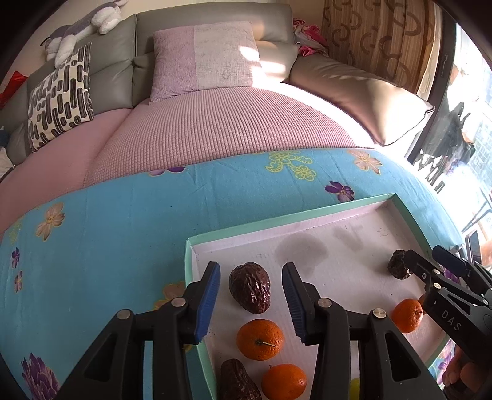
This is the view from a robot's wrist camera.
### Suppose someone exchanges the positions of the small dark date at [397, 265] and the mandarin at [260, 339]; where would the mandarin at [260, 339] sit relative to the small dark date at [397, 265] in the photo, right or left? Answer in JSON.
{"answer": "right"}

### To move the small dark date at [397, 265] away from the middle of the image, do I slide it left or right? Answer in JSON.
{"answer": "right"}

